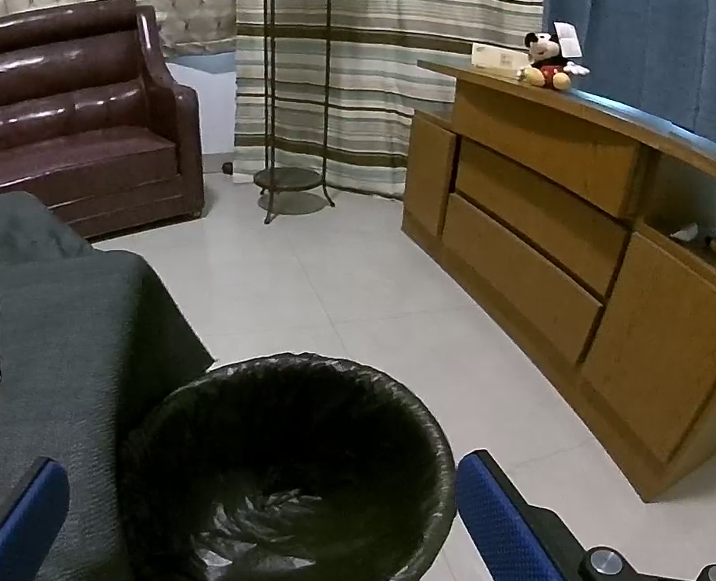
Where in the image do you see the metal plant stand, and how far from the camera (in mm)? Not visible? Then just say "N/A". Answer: 292,92, 1880 mm
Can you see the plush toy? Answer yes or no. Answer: Yes.
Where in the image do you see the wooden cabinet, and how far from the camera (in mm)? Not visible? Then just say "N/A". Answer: 605,272, 903 mm
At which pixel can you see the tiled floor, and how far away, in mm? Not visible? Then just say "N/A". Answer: 331,272, 1494 mm
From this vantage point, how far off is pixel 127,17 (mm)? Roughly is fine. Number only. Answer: 1677
